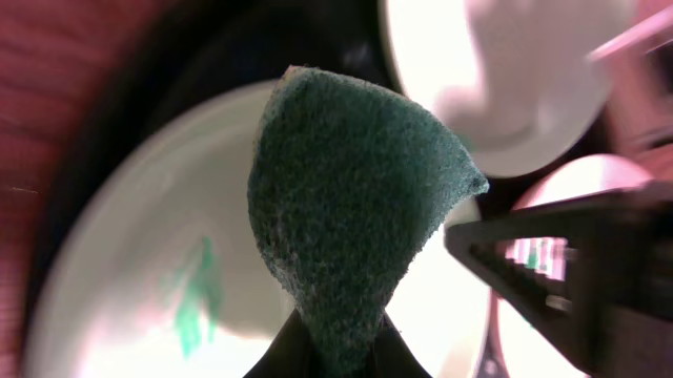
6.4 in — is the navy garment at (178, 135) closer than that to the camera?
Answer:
navy garment not found
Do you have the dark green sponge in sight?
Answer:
yes
